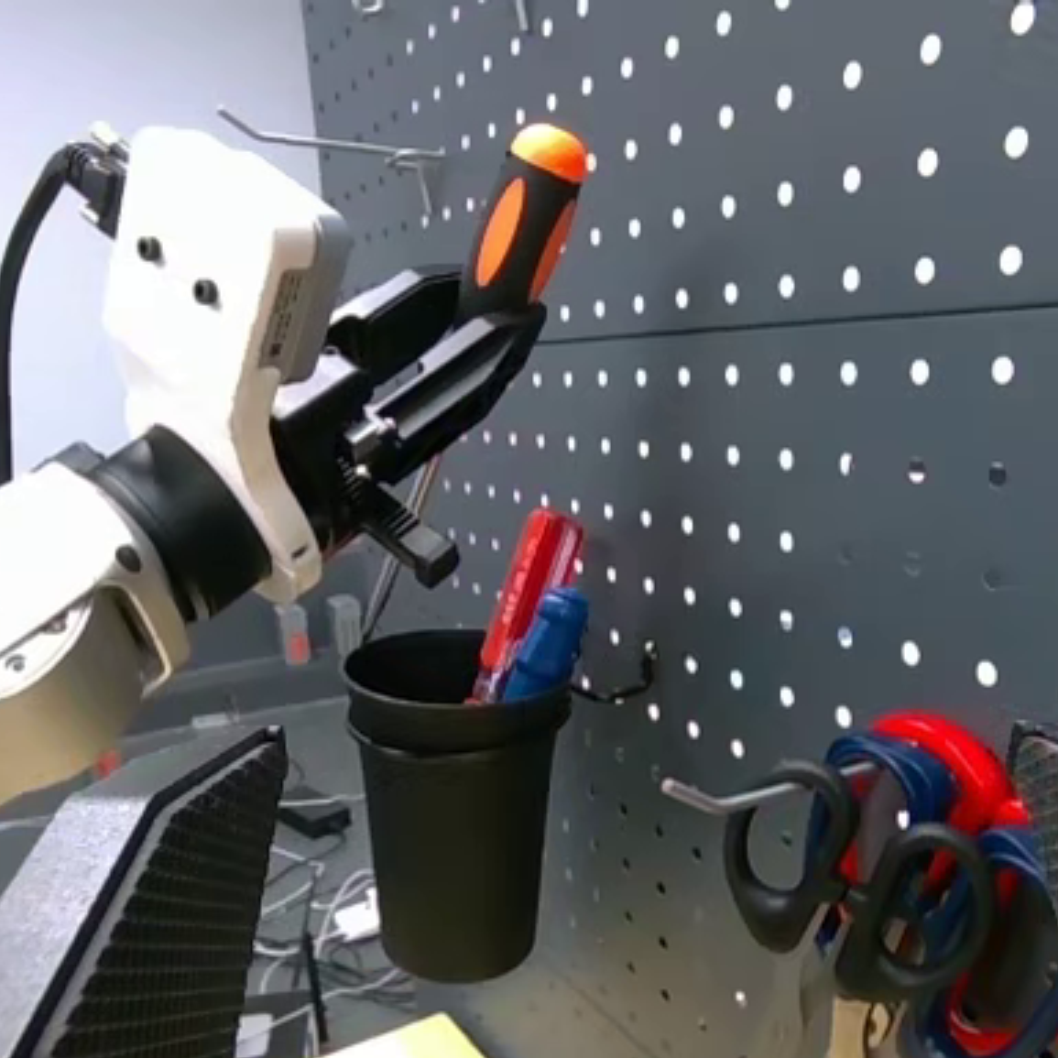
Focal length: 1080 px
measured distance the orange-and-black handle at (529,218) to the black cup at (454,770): 0.18 m
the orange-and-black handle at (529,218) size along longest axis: 0.06 m
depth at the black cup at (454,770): 0.36 m
